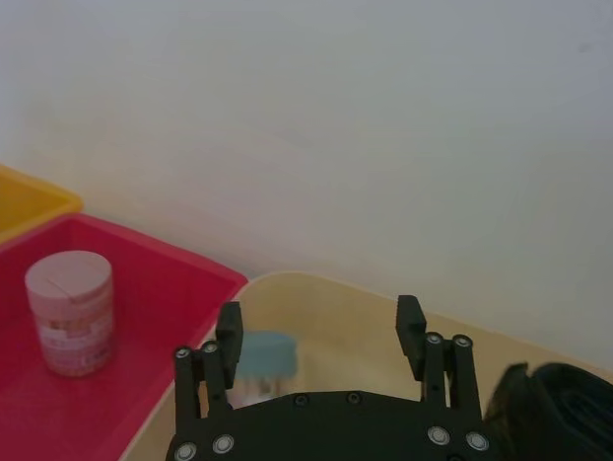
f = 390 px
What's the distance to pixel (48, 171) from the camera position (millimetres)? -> 450
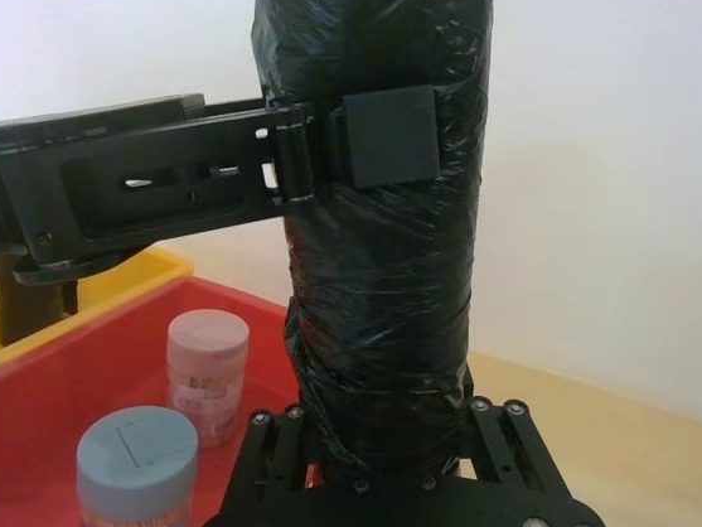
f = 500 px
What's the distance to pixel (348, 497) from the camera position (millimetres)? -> 109
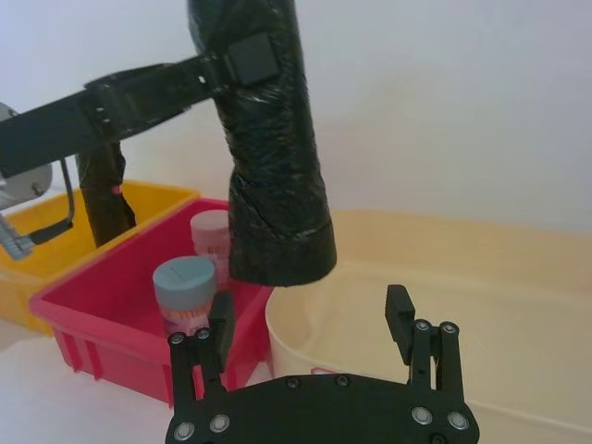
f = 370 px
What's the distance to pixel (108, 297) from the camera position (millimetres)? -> 352
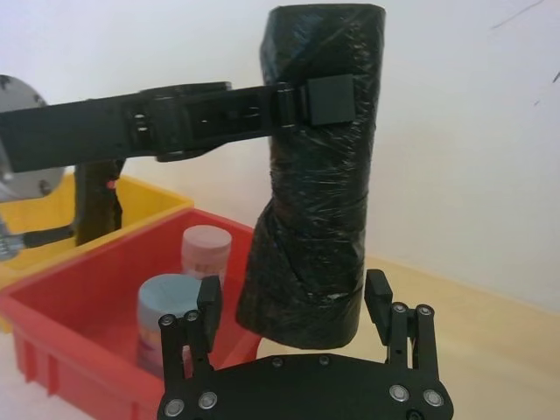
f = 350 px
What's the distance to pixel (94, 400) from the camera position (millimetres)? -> 233
